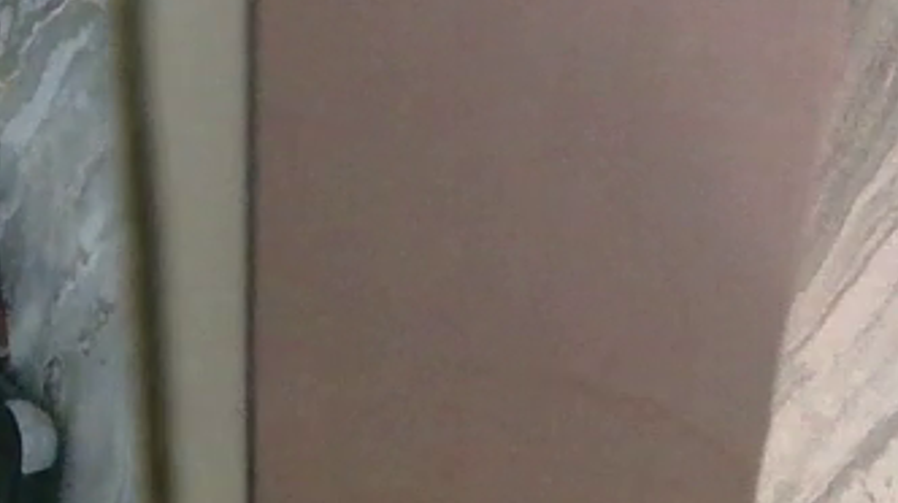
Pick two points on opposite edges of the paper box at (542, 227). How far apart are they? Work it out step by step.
Physical size ≈ 3.1 cm
Opposite edges: (147, 227), (799, 227)
Size in pixels = 799 - 147 = 652 px
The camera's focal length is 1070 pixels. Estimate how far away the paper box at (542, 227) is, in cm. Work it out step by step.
Depth = focal length × physical size / size in pixels = 1070 × 3.1 / 652 = 5.1 cm
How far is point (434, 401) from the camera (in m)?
0.052
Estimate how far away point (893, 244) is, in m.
0.139
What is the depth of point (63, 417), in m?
0.306
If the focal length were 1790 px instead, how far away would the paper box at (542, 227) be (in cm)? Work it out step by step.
Depth = focal length × physical size / size in pixels = 1790 × 3.1 / 652 = 8.5 cm
